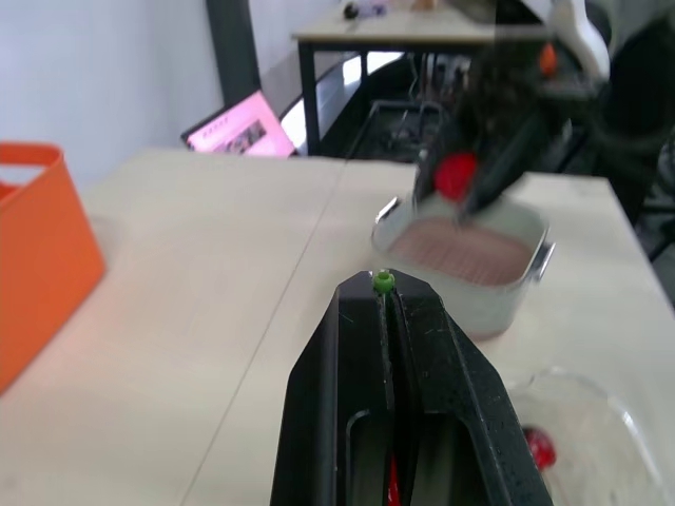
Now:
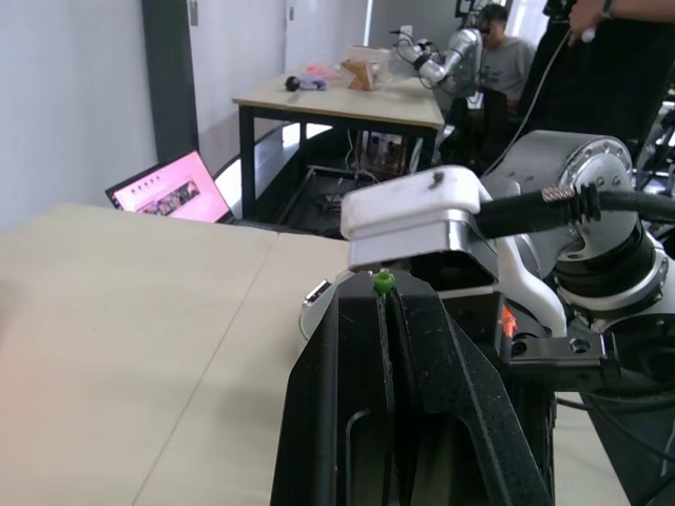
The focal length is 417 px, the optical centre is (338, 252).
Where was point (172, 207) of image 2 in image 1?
[242, 148]
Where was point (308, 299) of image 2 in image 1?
[379, 219]
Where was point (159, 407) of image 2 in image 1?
[247, 322]
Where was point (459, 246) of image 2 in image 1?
moved
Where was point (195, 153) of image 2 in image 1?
[259, 93]
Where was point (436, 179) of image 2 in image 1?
moved
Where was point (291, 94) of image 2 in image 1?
[350, 23]
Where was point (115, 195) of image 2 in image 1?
[189, 139]
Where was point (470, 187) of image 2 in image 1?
moved
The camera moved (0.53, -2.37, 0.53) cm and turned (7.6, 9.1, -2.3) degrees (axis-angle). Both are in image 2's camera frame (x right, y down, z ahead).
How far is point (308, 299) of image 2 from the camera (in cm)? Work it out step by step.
Match in image 1: (379, 219)
Lens distortion: small
With the camera's turn undone = (379, 219) rotated by (-7.6, -9.1, 2.3) degrees = (313, 275)
Parallax in y = 275 - 299 = -24 px
Pixels from centre = 275 - 252 = 23 px
Depth = (focal length * move down - pixels from centre * move ahead) / parallax = (417 * (-2.37) - 23 * 0.53) / (-24) = (-988.29 - 12.19) / (-24) = -1000.48 / (-24) = 41.7 cm
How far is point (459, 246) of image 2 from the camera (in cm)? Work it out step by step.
Match in image 1: it moved, so can't triangulate
Depth by eye ~ 11.5 cm
